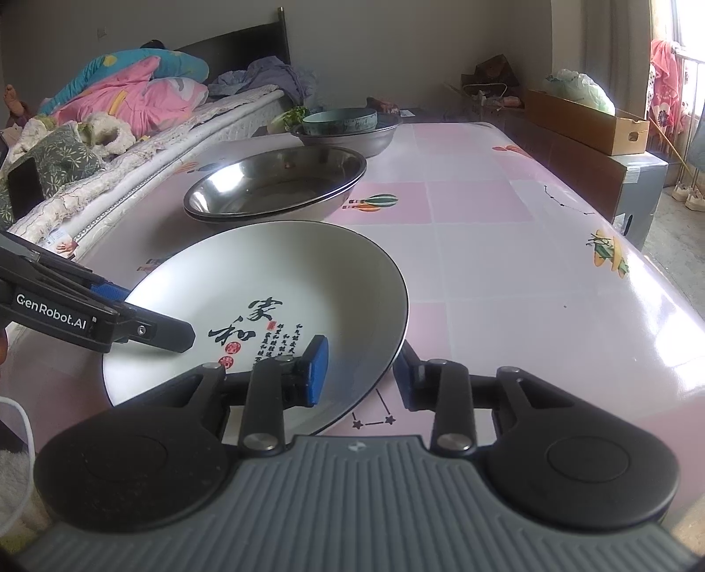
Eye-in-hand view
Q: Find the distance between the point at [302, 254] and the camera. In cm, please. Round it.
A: Approximately 21 centimetres
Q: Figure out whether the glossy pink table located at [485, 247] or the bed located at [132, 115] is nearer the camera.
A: The glossy pink table
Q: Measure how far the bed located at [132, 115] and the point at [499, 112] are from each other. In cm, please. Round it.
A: Approximately 160 centimetres
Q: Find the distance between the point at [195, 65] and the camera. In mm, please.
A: Approximately 1171 millimetres
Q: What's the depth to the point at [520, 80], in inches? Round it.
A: Approximately 57 inches
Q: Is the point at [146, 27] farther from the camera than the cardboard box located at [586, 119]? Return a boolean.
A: True
